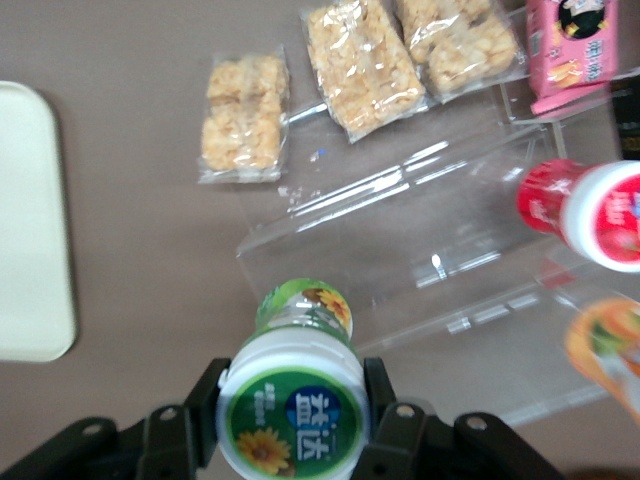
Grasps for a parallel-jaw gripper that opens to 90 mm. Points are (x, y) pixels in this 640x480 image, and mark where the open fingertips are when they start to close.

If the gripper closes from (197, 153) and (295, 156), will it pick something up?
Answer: Yes

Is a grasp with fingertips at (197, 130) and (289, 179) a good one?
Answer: Yes

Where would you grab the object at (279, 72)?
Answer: [[196, 115], [301, 118]]

